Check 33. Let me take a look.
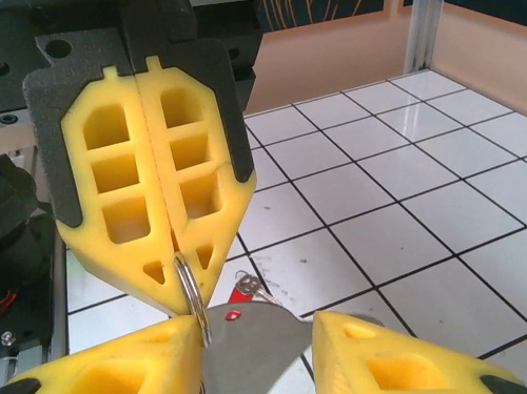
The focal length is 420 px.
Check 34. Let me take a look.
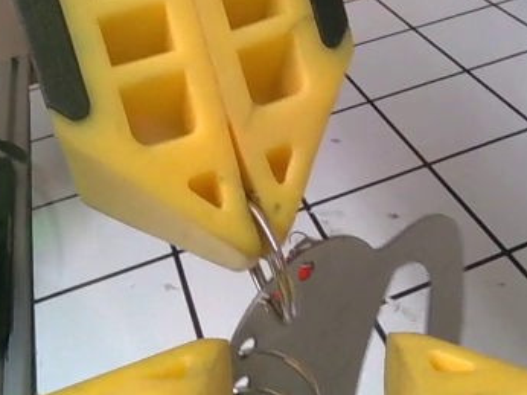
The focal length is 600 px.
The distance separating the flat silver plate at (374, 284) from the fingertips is 33 mm.
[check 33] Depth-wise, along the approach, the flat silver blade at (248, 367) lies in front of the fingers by 184 mm.
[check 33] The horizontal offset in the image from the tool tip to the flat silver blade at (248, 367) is 2 mm left.
